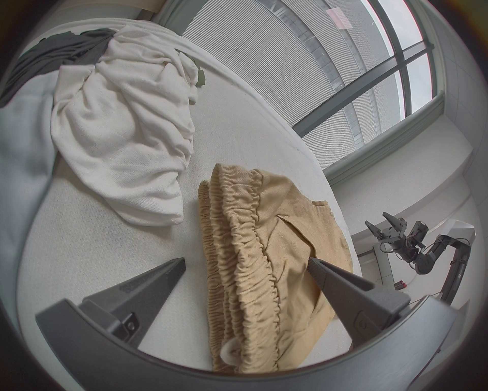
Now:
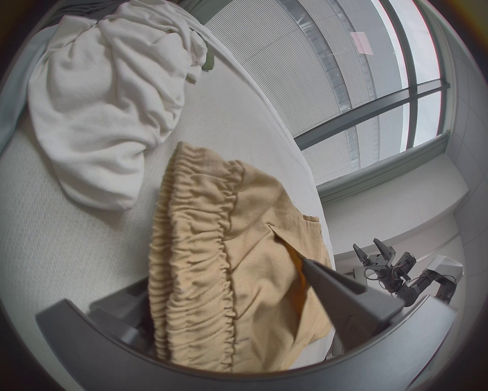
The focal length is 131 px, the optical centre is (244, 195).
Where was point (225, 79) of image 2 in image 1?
[217, 88]
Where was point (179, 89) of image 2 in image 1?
[188, 116]
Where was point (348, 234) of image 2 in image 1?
[361, 211]
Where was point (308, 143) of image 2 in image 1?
[308, 129]
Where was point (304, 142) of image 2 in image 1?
[304, 128]
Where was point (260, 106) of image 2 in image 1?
[254, 105]
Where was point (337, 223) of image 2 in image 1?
[349, 202]
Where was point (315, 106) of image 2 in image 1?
[308, 90]
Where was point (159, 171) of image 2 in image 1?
[191, 189]
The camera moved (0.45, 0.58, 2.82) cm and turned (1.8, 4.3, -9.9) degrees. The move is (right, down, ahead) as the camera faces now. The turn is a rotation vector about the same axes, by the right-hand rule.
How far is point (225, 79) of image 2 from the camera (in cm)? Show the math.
In image 1: (217, 88)
Lens distortion: too large to triangulate
Depth ≈ 23.8 cm
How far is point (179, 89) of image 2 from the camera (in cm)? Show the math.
In image 1: (188, 116)
Lens distortion: too large to triangulate
Depth ≈ 8.9 cm
